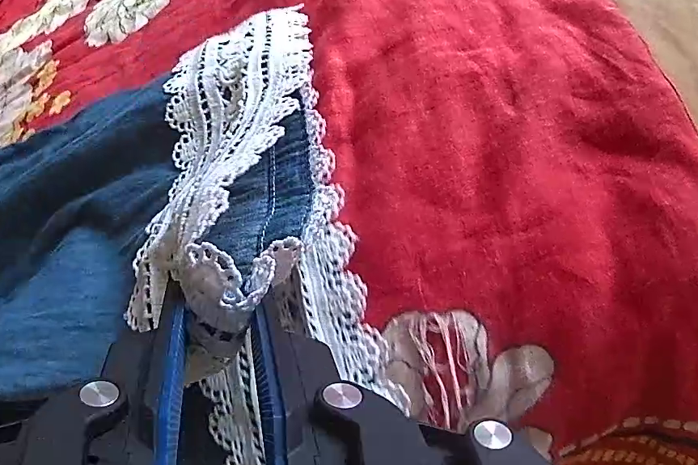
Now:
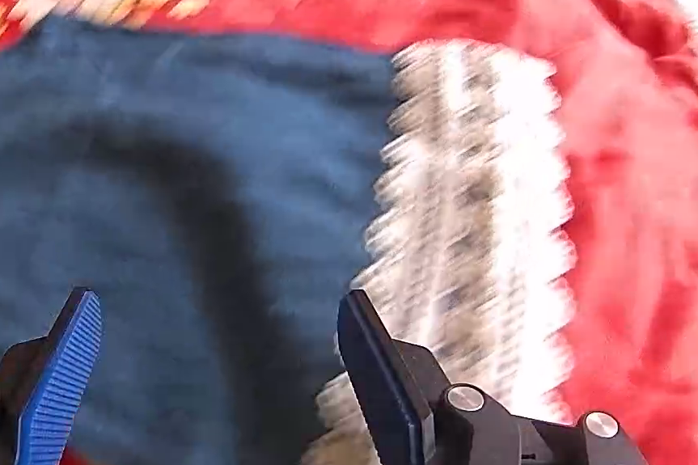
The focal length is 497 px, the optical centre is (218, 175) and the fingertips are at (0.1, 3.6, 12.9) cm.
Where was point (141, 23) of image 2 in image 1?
[28, 135]
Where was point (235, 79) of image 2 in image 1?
[98, 145]
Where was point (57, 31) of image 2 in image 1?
out of view
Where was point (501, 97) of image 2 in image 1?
[253, 61]
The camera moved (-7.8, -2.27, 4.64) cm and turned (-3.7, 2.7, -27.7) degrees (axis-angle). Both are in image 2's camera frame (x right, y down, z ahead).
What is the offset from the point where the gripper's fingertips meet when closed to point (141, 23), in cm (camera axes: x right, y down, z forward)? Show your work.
In image 1: (28, 135)
Lens distortion: small
Without the rotation = (28, 135) rotated by (3.7, -2.7, 27.7) degrees = (49, 10)
Shift in x = 49 - 141 = -92 px
Pixels from centre = 49 - 218 = -169 px
Depth = (focal length * move right - pixels from centre * move ahead) / shift = (497 * (-7.8) - (-169) * 4.64) / (-92) = (-3876.6 - (-784.16)) / (-92) = -3092.44 / (-92) = 33.6 cm
Right of the camera ≈ -5.5 cm
Down from the camera ≈ -10.8 cm
From the fingertips = (right, down, depth) - fingertips = (-5.5, -10.8, 33.6) - (0.1, 3.6, 12.9) = (-5.6, -14.4, 20.7) cm
Between the fingers? no
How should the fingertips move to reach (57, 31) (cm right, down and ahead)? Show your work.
In image 1: out of view, so can't triangulate
Depth by eye ≈ 29.9 cm
Right of the camera ≈ -10.4 cm
Down from the camera ≈ -9.3 cm
From the fingertips = (right, down, depth) - fingertips = (-10.4, -9.3, 29.9) - (0.1, 3.6, 12.9) = (-10.5, -12.9, 17.0) cm
Between the fingers? no
